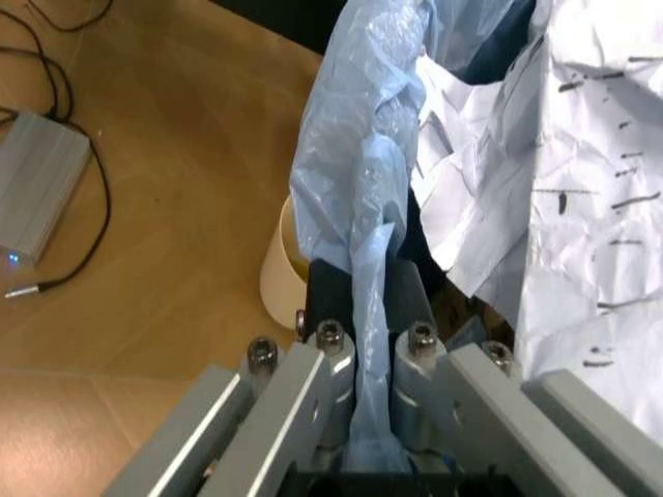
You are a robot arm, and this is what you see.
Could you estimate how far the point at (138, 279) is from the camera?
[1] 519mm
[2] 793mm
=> [2] 793mm
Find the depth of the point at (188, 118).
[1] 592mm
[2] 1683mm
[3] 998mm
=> [3] 998mm
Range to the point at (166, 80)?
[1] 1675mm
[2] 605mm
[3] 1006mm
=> [3] 1006mm
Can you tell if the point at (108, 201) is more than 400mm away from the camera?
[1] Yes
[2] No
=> [1] Yes
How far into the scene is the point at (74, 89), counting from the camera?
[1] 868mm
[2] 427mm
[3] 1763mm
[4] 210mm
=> [1] 868mm
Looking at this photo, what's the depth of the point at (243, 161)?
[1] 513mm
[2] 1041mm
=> [2] 1041mm
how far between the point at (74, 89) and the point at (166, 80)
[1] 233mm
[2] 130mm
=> [1] 233mm
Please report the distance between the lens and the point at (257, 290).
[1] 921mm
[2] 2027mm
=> [1] 921mm
